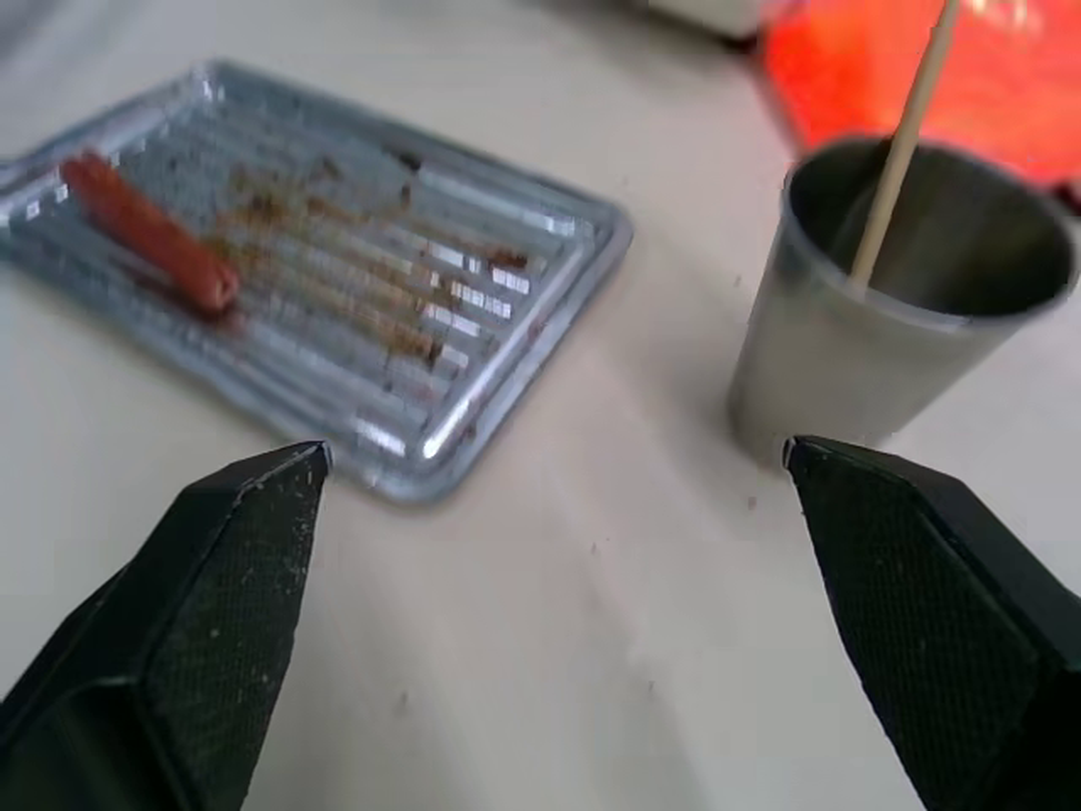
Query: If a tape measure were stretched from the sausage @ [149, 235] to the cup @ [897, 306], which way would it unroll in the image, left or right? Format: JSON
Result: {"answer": "right"}
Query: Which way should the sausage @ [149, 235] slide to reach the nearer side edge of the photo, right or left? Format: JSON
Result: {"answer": "left"}
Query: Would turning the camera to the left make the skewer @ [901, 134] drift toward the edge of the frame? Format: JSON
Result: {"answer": "yes"}
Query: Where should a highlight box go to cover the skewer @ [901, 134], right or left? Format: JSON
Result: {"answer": "right"}
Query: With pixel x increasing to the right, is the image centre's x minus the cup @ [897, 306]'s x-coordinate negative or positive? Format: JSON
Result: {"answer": "negative"}
